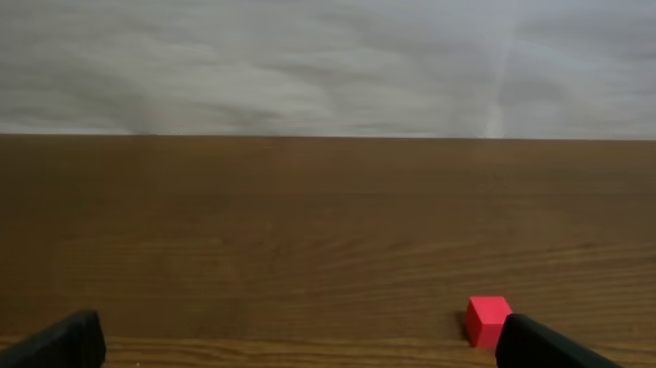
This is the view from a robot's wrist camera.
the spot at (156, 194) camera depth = 48.6 centimetres.
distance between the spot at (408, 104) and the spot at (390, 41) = 9.9 centimetres.
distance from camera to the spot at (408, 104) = 63.2 centimetres.
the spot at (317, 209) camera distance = 47.0 centimetres.
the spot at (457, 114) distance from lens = 64.4 centimetres.
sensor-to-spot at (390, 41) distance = 58.3 centimetres.
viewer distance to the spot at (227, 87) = 60.5 centimetres.
